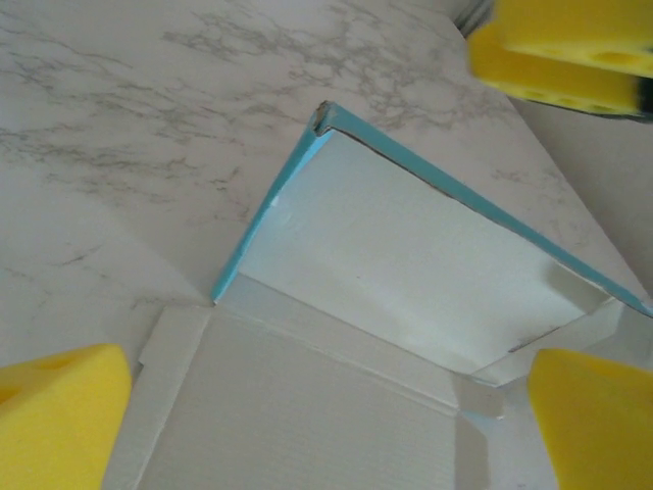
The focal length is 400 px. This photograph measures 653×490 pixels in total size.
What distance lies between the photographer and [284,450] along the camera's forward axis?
8.58 inches

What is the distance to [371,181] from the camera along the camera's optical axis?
182mm

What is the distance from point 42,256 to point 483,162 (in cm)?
47.0

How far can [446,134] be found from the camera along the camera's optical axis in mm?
491

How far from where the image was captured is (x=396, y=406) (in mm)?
267

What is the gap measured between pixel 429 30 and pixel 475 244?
0.561m

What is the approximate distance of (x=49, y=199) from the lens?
0.223 metres

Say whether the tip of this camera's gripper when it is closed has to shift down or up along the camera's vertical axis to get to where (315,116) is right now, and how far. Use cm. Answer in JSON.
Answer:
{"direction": "up", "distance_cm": 8.1}

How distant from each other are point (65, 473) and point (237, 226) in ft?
0.684

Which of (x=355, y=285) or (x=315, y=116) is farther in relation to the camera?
(x=355, y=285)

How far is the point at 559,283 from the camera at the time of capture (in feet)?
0.695

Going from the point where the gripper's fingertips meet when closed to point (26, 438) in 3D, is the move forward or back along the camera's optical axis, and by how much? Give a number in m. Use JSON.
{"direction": "back", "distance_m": 0.030}

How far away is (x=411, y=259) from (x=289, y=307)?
0.293ft

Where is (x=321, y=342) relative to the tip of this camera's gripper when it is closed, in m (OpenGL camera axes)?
(-0.003, -0.036, -0.168)

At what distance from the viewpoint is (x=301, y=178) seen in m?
0.186

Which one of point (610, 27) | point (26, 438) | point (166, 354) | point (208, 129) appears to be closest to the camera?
point (26, 438)

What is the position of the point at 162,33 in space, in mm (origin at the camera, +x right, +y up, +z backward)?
(-137, 177, -333)

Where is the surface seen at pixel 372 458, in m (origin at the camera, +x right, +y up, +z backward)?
(0.029, -0.131, -0.241)

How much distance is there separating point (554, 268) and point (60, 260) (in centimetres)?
25.8

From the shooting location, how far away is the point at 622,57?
9.4cm

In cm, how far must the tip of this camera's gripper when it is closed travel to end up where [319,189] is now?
11.1

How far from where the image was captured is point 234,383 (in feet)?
0.731

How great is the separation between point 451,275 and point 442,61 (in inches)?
19.13

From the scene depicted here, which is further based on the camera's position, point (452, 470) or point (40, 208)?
point (452, 470)

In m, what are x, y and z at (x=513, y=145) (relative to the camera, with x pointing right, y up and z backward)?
(0.274, 0.142, -0.578)

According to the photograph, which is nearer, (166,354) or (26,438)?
(26,438)

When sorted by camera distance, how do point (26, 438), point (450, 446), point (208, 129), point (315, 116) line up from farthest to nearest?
point (208, 129) → point (450, 446) → point (315, 116) → point (26, 438)
